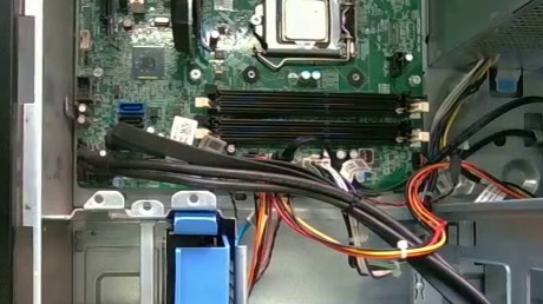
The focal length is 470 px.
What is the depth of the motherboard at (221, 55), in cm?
33.6
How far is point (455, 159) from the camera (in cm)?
29.4
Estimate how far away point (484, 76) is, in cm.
32.5
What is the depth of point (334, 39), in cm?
32.8
